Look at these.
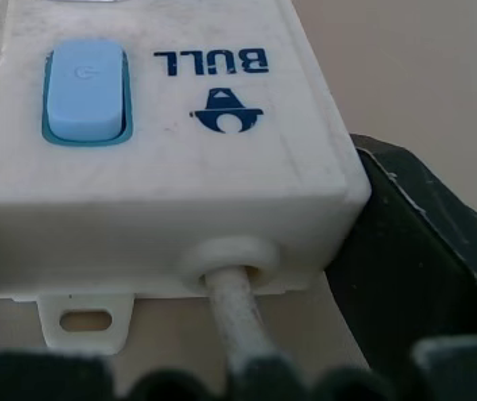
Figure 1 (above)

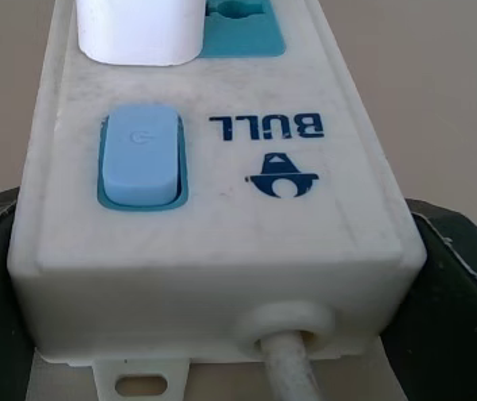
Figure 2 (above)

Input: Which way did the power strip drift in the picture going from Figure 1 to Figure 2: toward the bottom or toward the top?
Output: toward the bottom
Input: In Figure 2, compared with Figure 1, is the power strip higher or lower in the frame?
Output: lower
